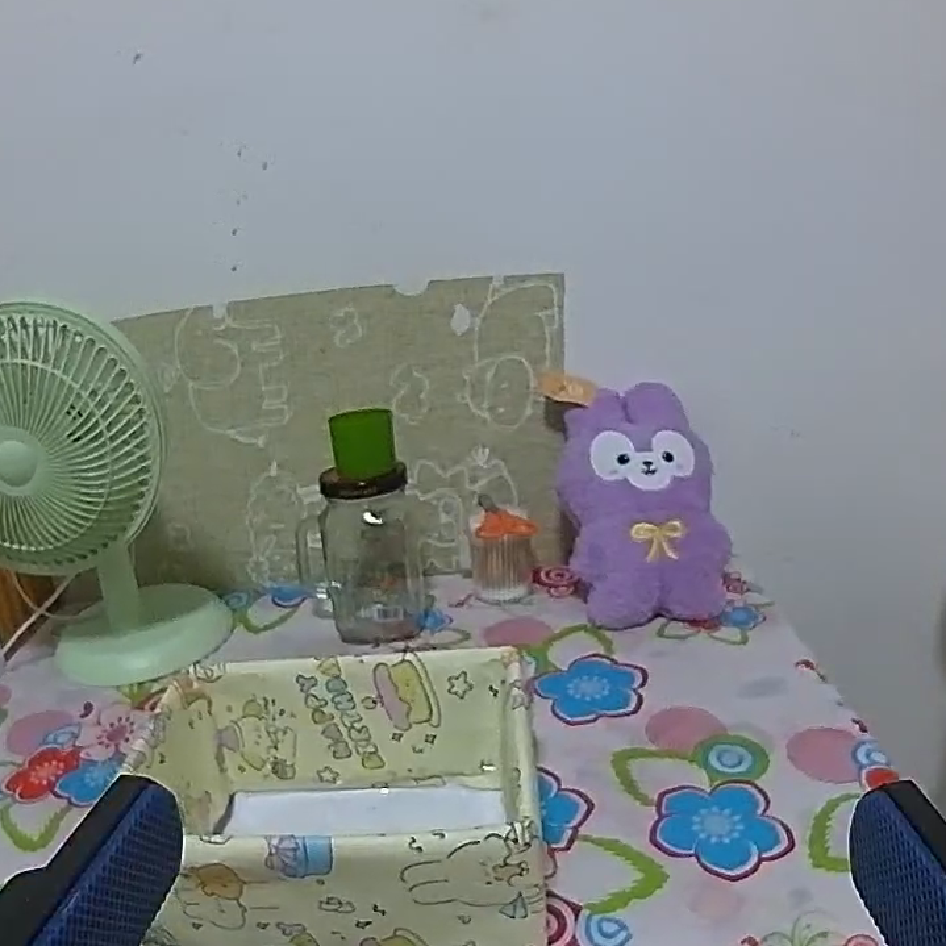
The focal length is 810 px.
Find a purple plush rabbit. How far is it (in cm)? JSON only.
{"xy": [633, 476], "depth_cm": 66.6}
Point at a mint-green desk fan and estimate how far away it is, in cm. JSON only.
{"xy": [33, 417], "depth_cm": 49.0}
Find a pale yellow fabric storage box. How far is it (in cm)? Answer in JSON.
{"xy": [428, 737], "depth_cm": 44.7}
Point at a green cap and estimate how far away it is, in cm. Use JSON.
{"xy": [362, 441], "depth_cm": 61.6}
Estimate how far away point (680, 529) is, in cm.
65.5
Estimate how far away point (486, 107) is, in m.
0.642
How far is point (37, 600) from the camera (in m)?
0.742
